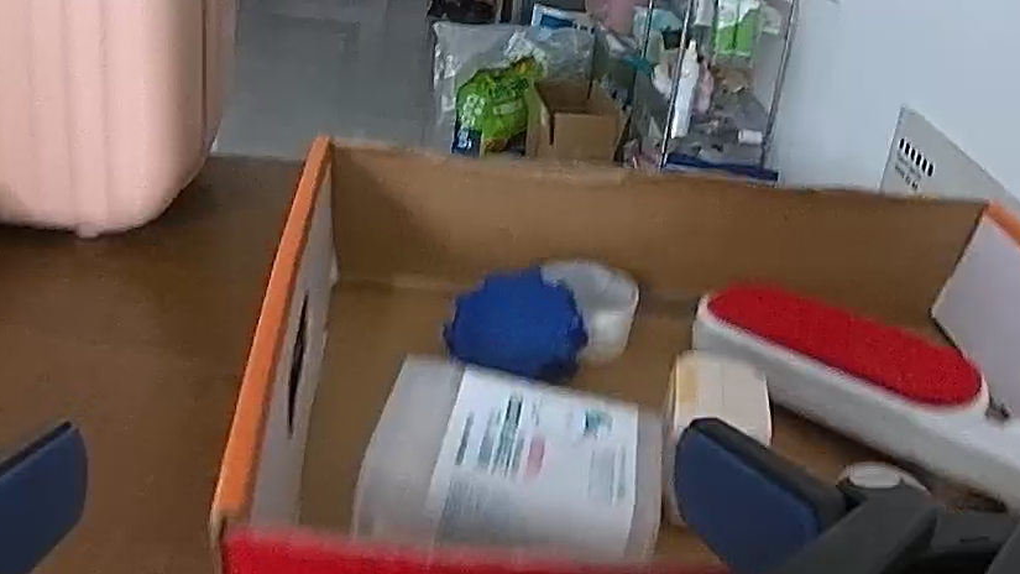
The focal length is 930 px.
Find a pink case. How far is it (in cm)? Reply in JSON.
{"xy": [36, 32], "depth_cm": 38.1}
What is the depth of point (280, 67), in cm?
334.1
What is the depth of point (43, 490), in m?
0.118
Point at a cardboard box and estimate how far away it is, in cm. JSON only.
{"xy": [573, 121], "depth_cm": 221.5}
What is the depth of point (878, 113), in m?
1.481
